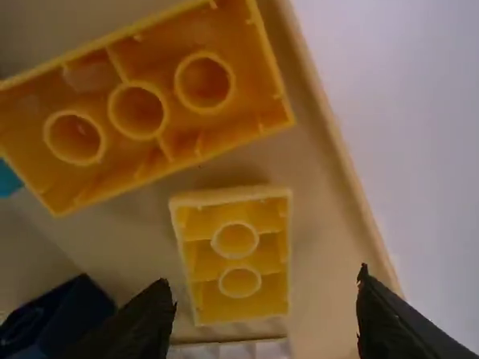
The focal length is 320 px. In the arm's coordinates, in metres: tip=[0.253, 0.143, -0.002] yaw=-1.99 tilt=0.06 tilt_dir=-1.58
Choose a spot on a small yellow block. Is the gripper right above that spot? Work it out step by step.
Small yellow block: pixel (239, 259)
Spot straight below the gripper: (265, 288)
Gap right in the picture: about -0.008 m
Gap up in the picture: about 0.011 m
Picture right, in the arm's axes = (cos(yaw), sin(yaw)) = (cos(-1.99), sin(-1.99)) = (-0.407, -0.913)
Picture up, in the arm's axes = (-sin(yaw), cos(yaw)) = (0.913, -0.407)
Move = gap right * picture right + gap up * picture up = -0.008 * (-0.407, -0.913) + 0.011 * (0.913, -0.407) = (0.013, 0.003) m
Goal = tip + move = (0.253, 0.143) + (0.013, 0.003) = (0.266, 0.146) m
Length of the move = sqrt(0.013^2 + 0.003^2) = 0.013 m
Lined up (within 0.02 m)? 0.013 < 0.02, so yes
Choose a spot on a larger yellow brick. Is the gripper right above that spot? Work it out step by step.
Larger yellow brick: pixel (138, 112)
Spot straight below the gripper: (265, 288)
Gap right in the picture: about -0.031 m
Gap up in the picture: about 0.054 m
Picture right, in the arm's axes = (cos(yaw), sin(yaw)) = (cos(-1.99), sin(-1.99)) = (-0.407, -0.913)
Picture up, in the arm's axes = (-sin(yaw), cos(yaw)) = (0.913, -0.407)
Move = gap right * picture right + gap up * picture up = -0.031 * (-0.407, -0.913) + 0.054 * (0.913, -0.407) = (0.062, 0.006) m
Goal = tip + move = (0.253, 0.143) + (0.062, 0.006) = (0.315, 0.149) m
Length of the move = sqrt(0.062^2 + 0.006^2) = 0.062 m
Lined up (within 0.02 m)? 0.062 >= 0.02, so no
